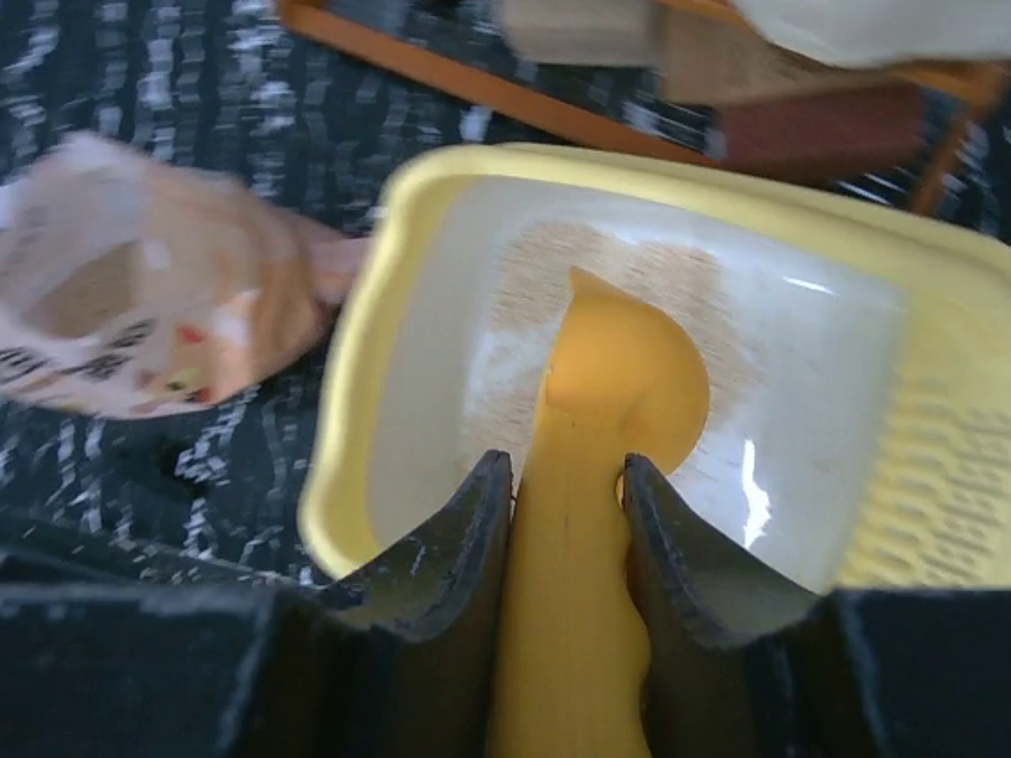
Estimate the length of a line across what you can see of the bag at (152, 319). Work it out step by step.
True size ≈ 16.4 cm
Edge pixels: (122, 418), (200, 171)
Size in the image = √((200 − 122)² + (418 − 171)²) = 259 px
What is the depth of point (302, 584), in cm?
53.7
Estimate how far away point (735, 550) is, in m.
0.094
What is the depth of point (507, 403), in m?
0.485
